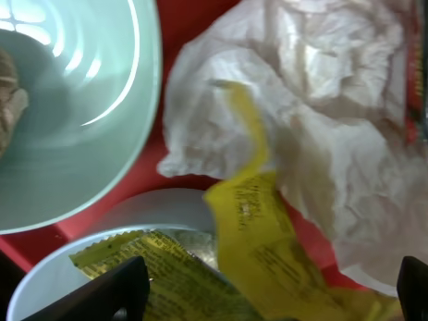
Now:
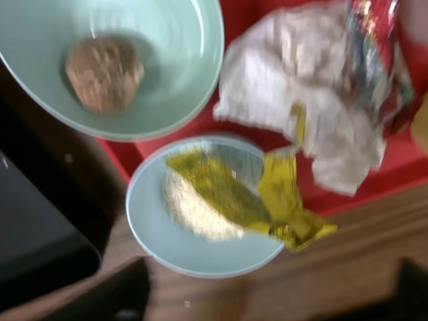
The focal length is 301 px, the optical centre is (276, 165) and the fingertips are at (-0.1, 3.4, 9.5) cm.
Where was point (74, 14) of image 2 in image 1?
out of view
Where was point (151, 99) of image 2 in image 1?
[53, 143]
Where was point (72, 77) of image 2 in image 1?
out of view
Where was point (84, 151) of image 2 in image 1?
out of view
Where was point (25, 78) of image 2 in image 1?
out of view
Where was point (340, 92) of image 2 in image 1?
[382, 126]
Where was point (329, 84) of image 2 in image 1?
[361, 113]
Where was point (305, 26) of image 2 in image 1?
[325, 11]
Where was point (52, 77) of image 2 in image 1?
out of view
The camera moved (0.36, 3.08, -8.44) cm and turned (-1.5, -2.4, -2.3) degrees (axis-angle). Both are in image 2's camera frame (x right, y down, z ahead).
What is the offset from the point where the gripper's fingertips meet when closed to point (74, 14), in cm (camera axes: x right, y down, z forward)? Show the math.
In image 1: out of view, so can't triangulate
Depth by eye ≈ 18.2 cm
Right of the camera ≈ -12.4 cm
Down from the camera ≈ -9.3 cm
Offset = (right, down, depth) - fingertips = (-12.4, -9.3, 18.2) - (-0.1, 3.4, 9.5) = (-12.3, -12.7, 8.7) cm
If I closed now, would that point be between the fingertips? no
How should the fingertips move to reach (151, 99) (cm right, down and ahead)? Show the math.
In image 1: (53, 143)
Lens distortion: small
Without the rotation = (53, 143) rotated by (1.5, 2.4, 2.3) degrees = (73, 127)
Parallax in x = 73 - 151 = -78 px
Pixels from centre = 73 - 276 = -203 px
Depth = (focal length × move right - pixels from centre × move ahead) / parallax = (301 × 0.36 - (-203) × (-8.44)) / (-78) = (108.36 - 1713.32) / (-78) = -1604.96 / (-78) = 20.6 cm
Right of the camera = (x - centre x) × depth / focal length = (151 - 276) × 20.6 / 301 = -8.6 cm
Down from the camera = (y - centre y) × depth / focal length = (99 - 165) × 20.6 / 301 = -4.5 cm
Offset = (right, down, depth) - fingertips = (-8.6, -4.5, 20.6) - (-0.1, 3.4, 9.5) = (-8.5, -7.9, 11.1) cm
If I closed now, would that point be between the fingertips? no
